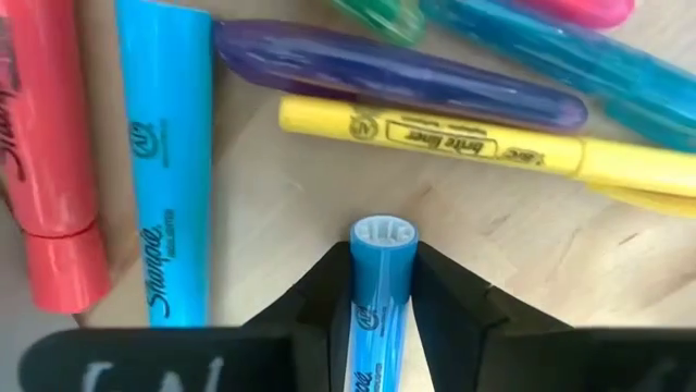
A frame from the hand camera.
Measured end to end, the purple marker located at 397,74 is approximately nine centimetres.
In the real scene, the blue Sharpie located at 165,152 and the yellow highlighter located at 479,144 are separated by seven centimetres, point to point.
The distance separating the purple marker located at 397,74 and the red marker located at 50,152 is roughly eight centimetres.
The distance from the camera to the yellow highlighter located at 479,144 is nine centimetres.
